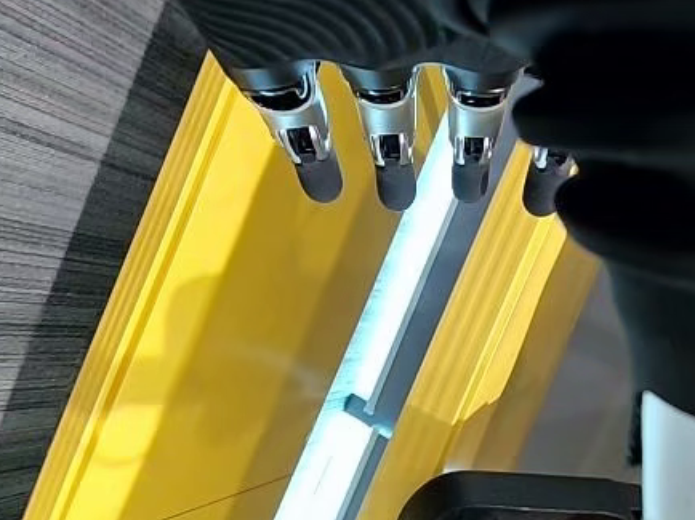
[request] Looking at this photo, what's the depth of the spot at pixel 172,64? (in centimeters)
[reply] I'd estimate 56.0 cm.
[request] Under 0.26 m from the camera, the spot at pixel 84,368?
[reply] No.
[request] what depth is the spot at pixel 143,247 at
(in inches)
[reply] Estimated at 18.1 in.
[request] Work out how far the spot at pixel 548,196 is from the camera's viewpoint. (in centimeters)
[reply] Around 16.3 cm.
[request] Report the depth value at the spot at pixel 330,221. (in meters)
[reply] About 0.624 m from the camera.
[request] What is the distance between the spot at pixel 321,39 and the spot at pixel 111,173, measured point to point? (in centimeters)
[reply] Around 49.6 cm, point to point.
